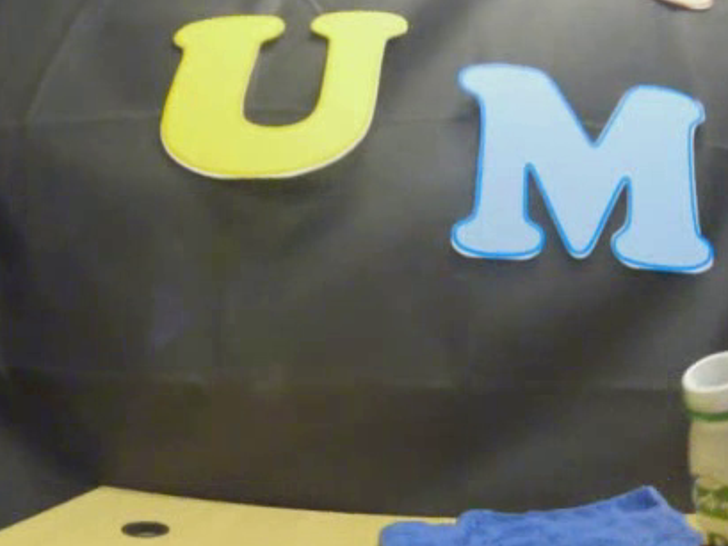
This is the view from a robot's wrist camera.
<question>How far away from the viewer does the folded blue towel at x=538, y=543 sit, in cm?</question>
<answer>50.3 cm.</answer>
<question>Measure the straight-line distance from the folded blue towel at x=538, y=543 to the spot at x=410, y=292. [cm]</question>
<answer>37.3 cm.</answer>
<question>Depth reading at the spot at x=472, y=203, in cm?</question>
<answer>73.3 cm.</answer>
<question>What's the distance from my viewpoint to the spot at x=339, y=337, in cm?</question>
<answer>71.8 cm.</answer>
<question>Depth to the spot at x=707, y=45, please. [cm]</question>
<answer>77.8 cm.</answer>
